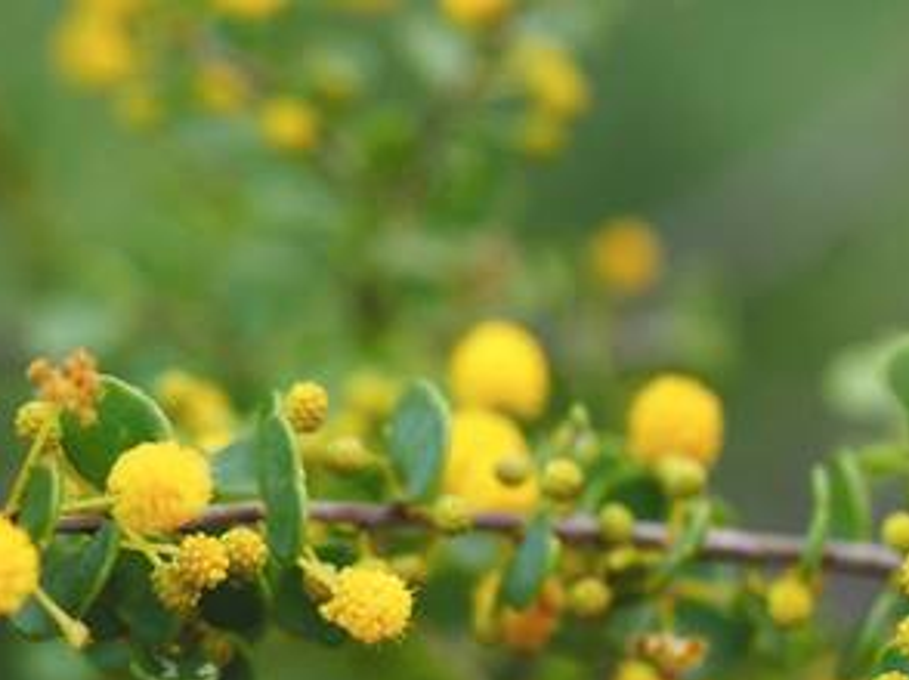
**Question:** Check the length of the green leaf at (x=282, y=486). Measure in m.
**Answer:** approximately 0.011 metres

